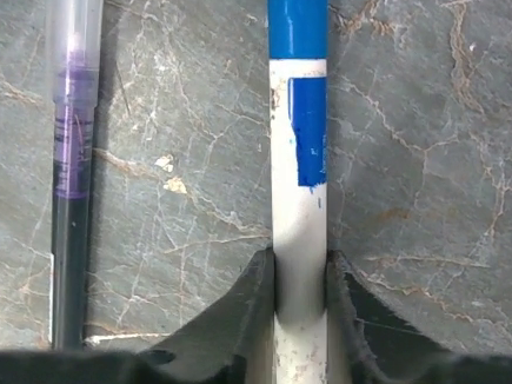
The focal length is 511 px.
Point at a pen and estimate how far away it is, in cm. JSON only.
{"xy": [298, 107], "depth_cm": 12.5}
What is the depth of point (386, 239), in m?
0.150
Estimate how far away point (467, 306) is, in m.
0.155
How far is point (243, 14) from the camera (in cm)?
13.5
